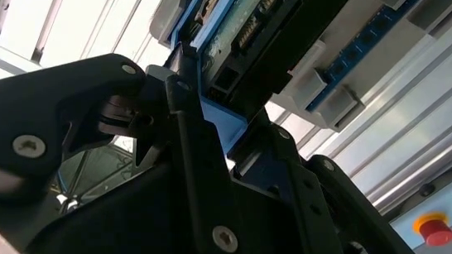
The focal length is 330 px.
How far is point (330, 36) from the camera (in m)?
0.282
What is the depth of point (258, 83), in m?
0.122
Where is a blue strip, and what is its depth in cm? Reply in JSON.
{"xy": [384, 21], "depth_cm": 25.8}
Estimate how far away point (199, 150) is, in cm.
8.5
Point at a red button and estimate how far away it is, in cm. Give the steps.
Position in the image: (435, 232)
Edges: (436, 220), (436, 245)
Span in the image = 245 - 220 = 25 px
Physical span ≈ 2.7 cm
Distance = focal length · physical span / span in the image = 330 · 2.7 / 25 = 35.6 cm
